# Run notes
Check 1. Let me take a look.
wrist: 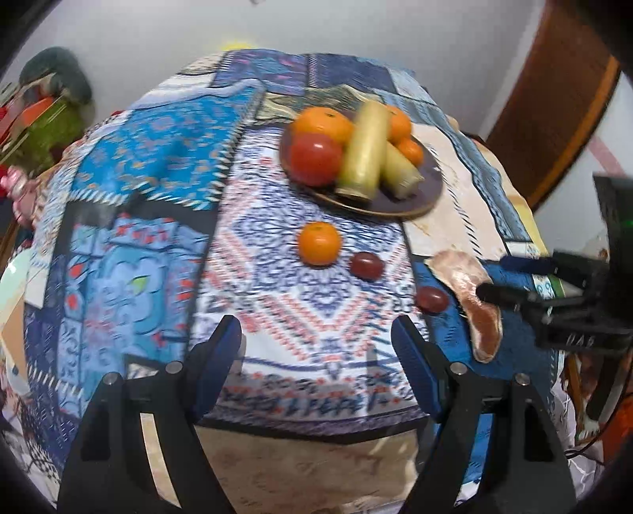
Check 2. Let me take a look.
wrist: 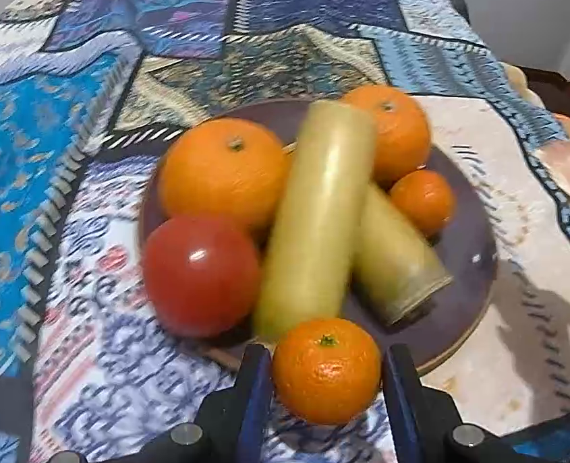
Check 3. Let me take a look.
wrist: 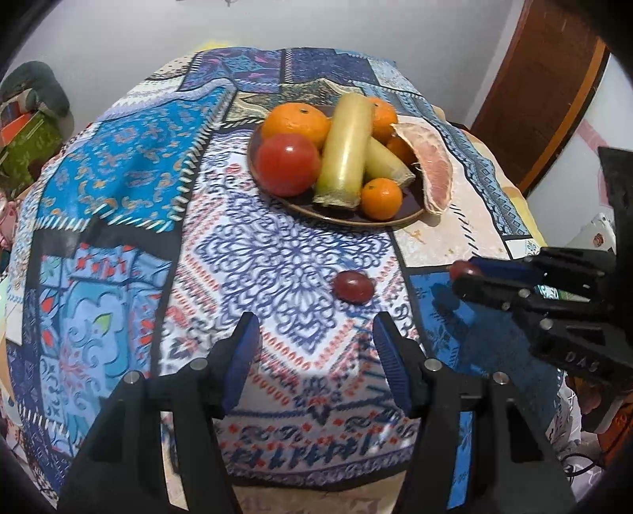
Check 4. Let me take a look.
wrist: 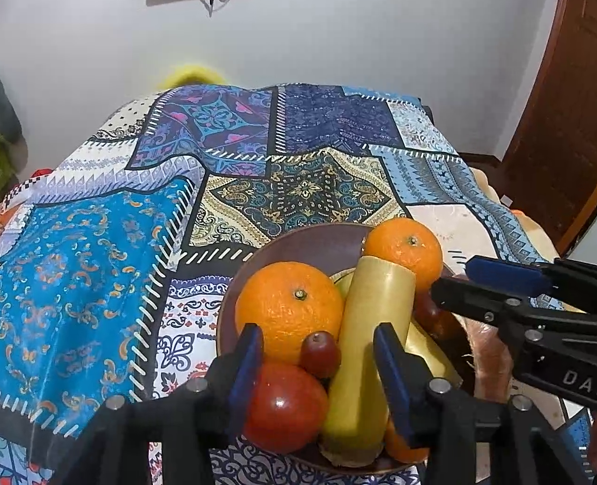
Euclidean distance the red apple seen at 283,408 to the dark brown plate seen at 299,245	5.5 inches.
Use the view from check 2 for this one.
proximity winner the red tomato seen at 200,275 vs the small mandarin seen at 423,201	The red tomato.
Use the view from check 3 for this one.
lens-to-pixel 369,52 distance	41.0 inches.
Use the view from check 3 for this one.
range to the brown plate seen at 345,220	7.3 inches.
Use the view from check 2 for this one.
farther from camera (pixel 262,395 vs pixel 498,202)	Pixel 498,202.
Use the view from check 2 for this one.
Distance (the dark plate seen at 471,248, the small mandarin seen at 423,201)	1.5 inches.
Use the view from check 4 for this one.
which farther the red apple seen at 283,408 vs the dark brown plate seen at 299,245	The dark brown plate.
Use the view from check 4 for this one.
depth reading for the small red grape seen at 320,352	5.0 inches.
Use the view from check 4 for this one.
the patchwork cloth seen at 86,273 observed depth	7.3 inches.
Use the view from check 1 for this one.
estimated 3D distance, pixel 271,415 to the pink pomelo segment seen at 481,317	6.8 inches.
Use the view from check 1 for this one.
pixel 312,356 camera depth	5.7 inches.
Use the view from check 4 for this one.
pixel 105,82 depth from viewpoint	33.5 inches.
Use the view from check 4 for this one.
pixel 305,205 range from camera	11.7 inches.
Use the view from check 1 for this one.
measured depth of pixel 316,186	8.4 inches.
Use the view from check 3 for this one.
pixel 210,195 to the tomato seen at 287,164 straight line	2.8 inches.
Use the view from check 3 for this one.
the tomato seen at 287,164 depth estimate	6.2 inches.
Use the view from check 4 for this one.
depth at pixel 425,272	7.3 inches.
